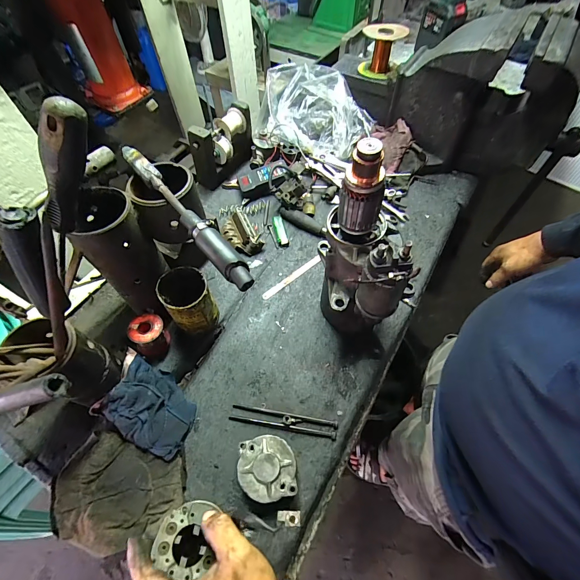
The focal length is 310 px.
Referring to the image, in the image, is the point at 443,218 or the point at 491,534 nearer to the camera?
the point at 491,534

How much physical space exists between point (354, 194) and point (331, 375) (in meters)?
0.305

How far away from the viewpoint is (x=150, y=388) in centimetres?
46.8

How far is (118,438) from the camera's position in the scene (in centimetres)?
45.5

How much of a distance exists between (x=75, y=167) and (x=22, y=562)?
146.4 centimetres

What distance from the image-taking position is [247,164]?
0.753 m

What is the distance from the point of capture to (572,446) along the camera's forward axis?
0.217 m

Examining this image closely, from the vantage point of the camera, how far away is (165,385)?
48.9 centimetres

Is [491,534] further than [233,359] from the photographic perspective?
No

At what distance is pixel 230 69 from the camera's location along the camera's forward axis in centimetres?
87.1

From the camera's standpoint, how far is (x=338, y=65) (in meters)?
0.762

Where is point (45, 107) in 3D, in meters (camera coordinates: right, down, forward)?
(-0.174, -0.130, 0.217)

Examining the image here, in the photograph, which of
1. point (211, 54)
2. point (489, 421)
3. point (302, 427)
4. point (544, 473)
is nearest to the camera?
point (544, 473)

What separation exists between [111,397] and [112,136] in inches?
97.67

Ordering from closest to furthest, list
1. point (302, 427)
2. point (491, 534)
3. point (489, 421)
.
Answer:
point (489, 421), point (491, 534), point (302, 427)

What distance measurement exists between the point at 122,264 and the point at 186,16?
1680 mm

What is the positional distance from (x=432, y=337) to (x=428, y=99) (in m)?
1.021

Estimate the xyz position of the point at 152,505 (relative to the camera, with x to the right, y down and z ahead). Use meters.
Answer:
(-0.185, 0.291, 0.411)

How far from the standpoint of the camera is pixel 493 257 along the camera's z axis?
0.612 meters

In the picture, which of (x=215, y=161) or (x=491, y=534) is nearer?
(x=491, y=534)

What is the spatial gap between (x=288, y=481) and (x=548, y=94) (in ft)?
2.521

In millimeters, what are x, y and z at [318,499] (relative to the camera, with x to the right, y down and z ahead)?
(40, 299, 436)

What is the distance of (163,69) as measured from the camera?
0.988 m
